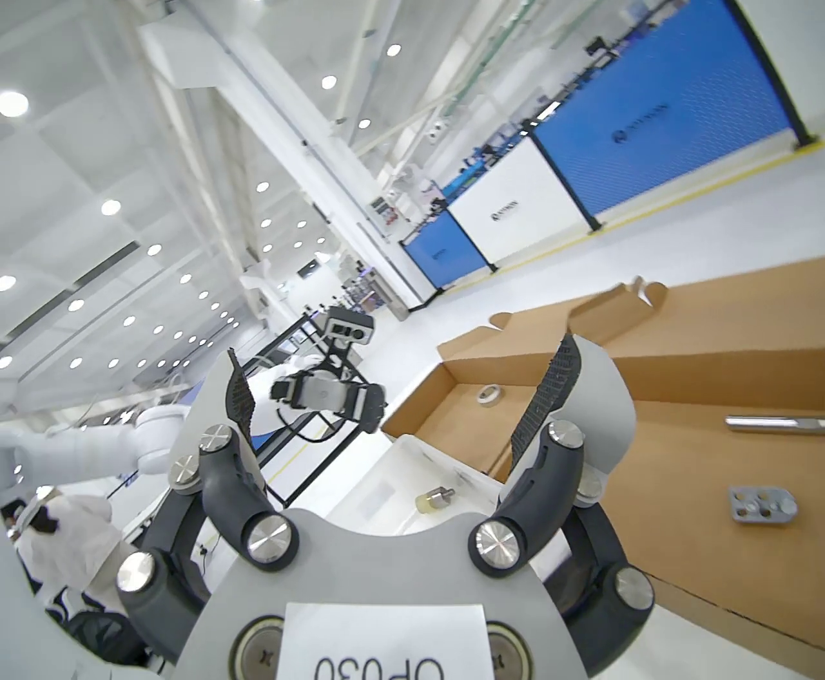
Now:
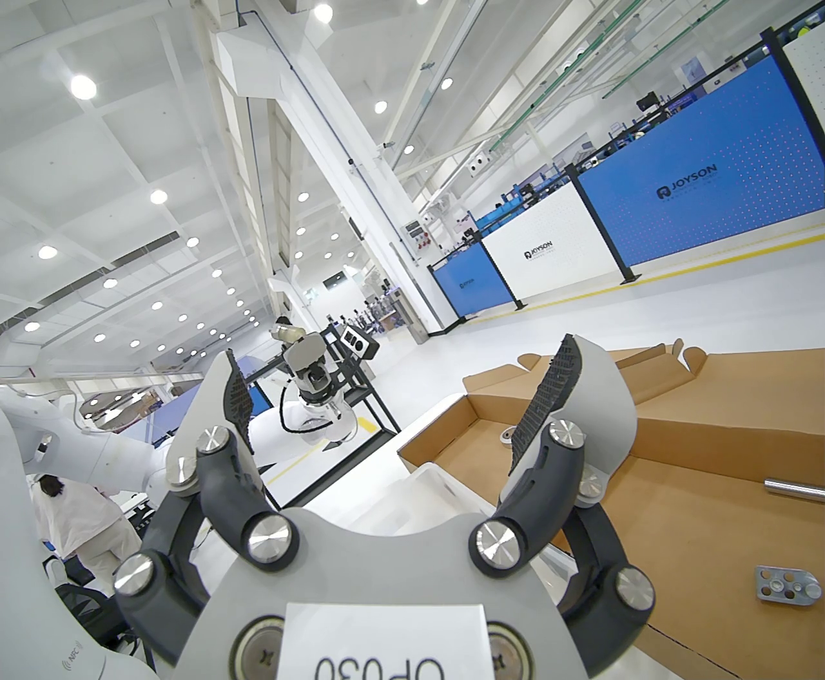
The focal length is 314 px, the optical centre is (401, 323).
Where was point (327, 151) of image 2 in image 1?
[277, 135]
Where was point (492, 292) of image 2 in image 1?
[465, 259]
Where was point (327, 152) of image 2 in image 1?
[278, 136]
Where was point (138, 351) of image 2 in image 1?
[119, 370]
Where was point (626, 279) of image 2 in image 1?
[593, 229]
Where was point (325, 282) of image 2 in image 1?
[299, 272]
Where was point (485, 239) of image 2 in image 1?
[451, 207]
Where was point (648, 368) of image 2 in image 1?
[610, 309]
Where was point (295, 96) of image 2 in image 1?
[236, 80]
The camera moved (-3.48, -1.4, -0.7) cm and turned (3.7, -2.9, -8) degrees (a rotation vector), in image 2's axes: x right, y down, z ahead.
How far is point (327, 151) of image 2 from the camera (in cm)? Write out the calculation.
Match in image 1: (277, 135)
Lens distortion: small
With the camera's turn undone = (277, 135) rotated by (-3.7, 2.9, 8) degrees = (323, 151)
Shift in x = 323 - 327 = -4 px, too small to triangulate
Estimated depth ≈ 340.5 cm
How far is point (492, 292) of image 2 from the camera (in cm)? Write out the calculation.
Match in image 1: (465, 259)
Lens distortion: small
With the camera's turn undone = (465, 259) rotated by (-3.7, 2.9, 8) degrees = (488, 290)
Shift in x = 488 - 492 = -4 px, too small to triangulate
Estimated depth ≈ 402.6 cm
